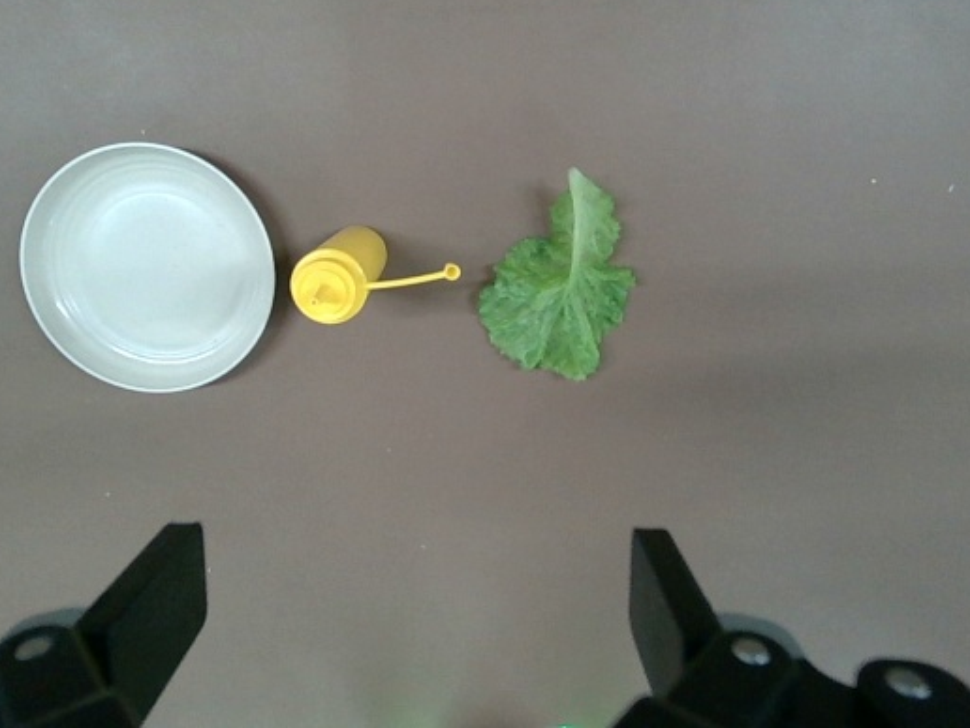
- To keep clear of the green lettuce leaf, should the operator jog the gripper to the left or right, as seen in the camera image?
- Left
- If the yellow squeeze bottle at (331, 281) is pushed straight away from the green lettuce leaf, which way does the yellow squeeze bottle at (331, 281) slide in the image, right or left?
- Left
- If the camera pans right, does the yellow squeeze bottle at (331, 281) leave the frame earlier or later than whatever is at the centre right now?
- Earlier
